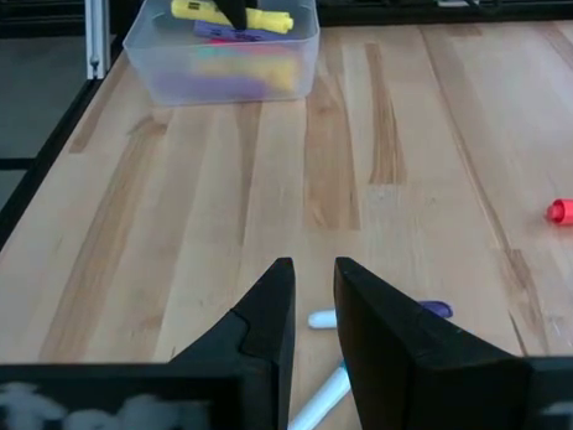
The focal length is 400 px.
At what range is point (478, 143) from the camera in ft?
1.174

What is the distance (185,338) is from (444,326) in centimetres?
21.2

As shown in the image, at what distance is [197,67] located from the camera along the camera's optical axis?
37.8 centimetres

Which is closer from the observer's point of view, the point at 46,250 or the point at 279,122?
the point at 46,250

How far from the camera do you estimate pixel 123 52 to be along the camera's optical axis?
49.4 cm

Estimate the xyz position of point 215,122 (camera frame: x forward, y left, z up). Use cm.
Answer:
(39.4, 6.9, 9.1)

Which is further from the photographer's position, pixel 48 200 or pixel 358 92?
pixel 358 92

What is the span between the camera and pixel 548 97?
39.6cm

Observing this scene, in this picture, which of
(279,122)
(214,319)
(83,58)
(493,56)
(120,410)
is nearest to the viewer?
(120,410)

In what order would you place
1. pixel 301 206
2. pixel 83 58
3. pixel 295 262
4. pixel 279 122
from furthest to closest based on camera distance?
pixel 83 58
pixel 279 122
pixel 301 206
pixel 295 262

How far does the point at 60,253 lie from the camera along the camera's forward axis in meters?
0.299

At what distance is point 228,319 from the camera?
0.071 meters

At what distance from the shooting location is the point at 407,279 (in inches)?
10.73

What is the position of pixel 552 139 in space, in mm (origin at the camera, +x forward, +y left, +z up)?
(357, -235, 67)

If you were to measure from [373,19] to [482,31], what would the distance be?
13.1cm

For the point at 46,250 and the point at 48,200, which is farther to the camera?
the point at 48,200

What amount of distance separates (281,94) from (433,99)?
0.152 metres

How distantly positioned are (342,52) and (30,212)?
14.25 inches

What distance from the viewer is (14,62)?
2.110 metres

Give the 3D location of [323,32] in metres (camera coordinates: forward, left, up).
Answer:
(0.504, -0.046, 0.228)

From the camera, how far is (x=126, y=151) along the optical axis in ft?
1.219

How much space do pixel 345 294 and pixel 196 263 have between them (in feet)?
0.690

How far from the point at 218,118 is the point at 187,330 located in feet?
0.724
